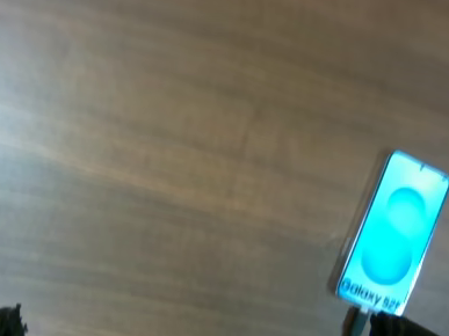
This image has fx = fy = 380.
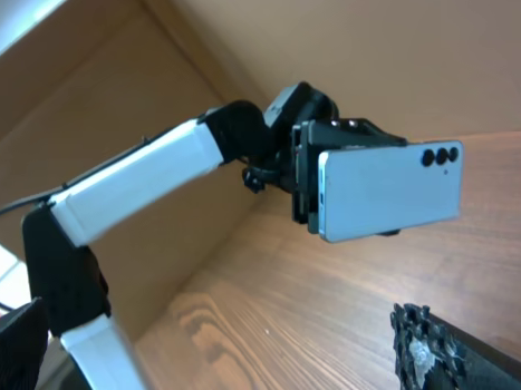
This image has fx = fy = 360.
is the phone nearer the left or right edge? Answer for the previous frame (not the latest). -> Right.
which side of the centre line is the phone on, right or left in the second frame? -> Right.
